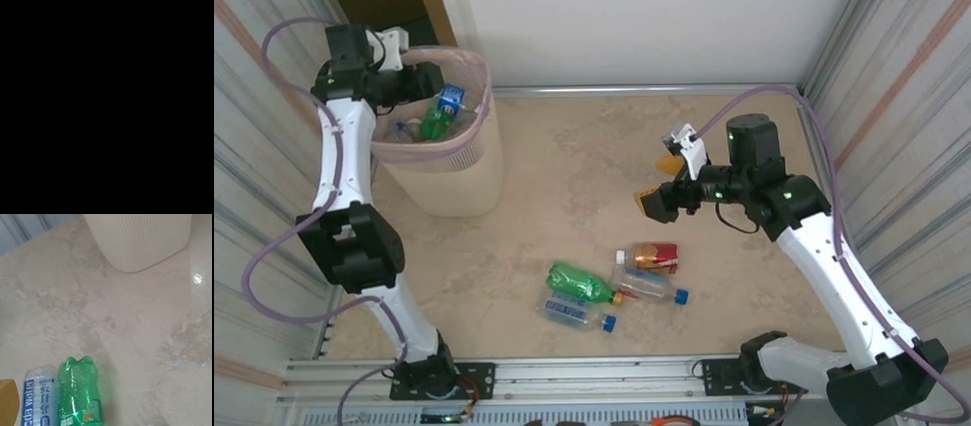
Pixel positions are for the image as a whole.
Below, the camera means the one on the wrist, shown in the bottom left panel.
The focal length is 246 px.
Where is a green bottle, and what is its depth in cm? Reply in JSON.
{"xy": [78, 404], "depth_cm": 34.3}
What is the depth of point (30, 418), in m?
0.343
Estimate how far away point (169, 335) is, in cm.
43.6
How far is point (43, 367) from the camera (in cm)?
39.0
